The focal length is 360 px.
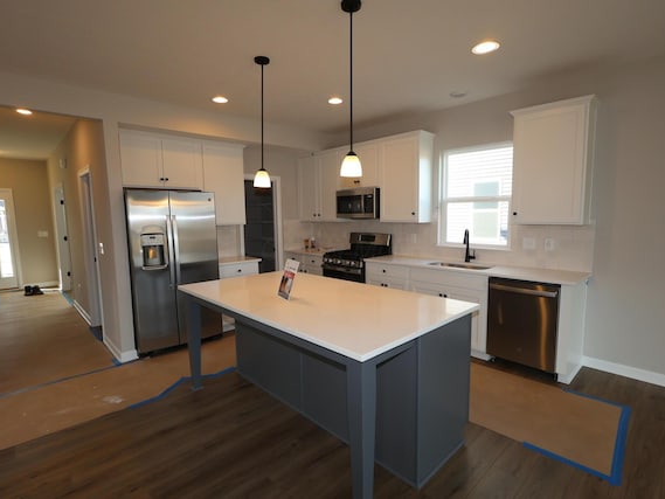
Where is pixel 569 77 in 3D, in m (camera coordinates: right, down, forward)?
(2.11, -1.53, 3.17)

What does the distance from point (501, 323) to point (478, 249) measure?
979mm

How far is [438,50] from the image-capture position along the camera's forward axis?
258cm

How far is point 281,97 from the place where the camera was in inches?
141

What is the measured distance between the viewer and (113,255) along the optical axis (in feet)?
11.8

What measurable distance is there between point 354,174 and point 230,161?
256 centimetres

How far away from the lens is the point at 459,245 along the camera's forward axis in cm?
409

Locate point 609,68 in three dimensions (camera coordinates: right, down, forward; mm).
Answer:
(2312, -1511, 2967)

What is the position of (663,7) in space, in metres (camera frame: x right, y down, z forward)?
(1.92, -1.40, 2.06)

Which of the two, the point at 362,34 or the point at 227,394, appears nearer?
the point at 362,34

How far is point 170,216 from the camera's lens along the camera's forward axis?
3768mm

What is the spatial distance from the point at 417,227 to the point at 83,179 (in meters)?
4.14

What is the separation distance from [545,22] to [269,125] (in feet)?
10.4

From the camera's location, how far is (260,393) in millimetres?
2984

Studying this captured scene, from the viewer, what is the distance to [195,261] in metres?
4.00

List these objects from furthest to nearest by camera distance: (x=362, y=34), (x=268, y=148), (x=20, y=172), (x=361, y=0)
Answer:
(x=20, y=172) > (x=268, y=148) > (x=362, y=34) > (x=361, y=0)

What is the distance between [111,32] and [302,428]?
9.44 feet

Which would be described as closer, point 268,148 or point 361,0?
point 361,0

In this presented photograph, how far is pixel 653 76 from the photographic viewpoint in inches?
111

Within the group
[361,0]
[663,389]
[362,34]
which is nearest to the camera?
[361,0]

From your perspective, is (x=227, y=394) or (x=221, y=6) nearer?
(x=221, y=6)

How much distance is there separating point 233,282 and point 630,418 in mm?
3114

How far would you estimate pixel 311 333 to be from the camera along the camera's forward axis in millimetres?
1704
